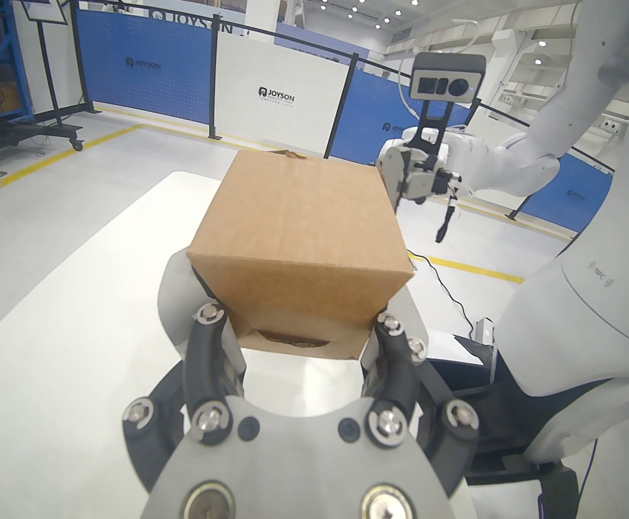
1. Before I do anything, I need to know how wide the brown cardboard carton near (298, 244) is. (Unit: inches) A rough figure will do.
3 in
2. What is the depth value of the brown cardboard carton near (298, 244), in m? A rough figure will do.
0.08 m
